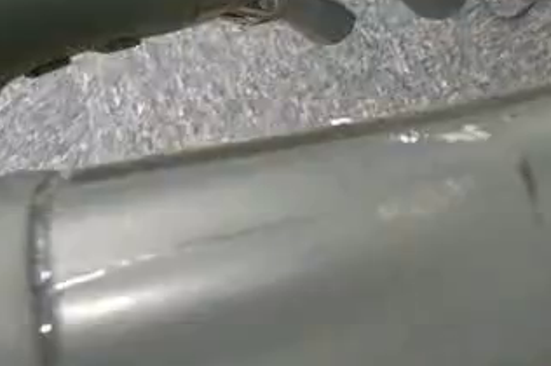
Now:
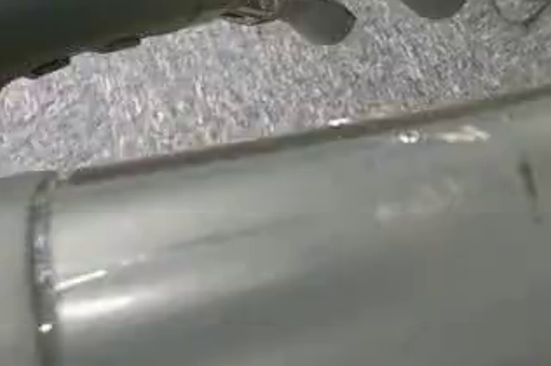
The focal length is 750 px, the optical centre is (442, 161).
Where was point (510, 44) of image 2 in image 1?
[498, 39]
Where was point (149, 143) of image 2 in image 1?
[128, 136]
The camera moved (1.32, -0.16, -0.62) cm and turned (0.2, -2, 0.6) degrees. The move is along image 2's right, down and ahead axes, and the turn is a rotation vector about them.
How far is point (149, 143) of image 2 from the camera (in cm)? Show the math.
In image 1: (128, 136)
Lens distortion: small
Without the rotation = (128, 136) rotated by (-0.2, 2, -0.6) degrees = (158, 142)
Disparity in x = 158 - 149 = 9 px, too small to triangulate
Depth by eye ≈ 91.6 cm
